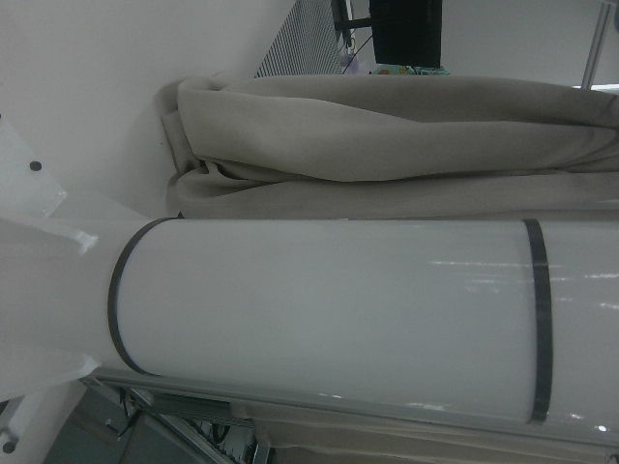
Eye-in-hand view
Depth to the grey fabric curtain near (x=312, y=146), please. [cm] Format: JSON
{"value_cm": 61.3}
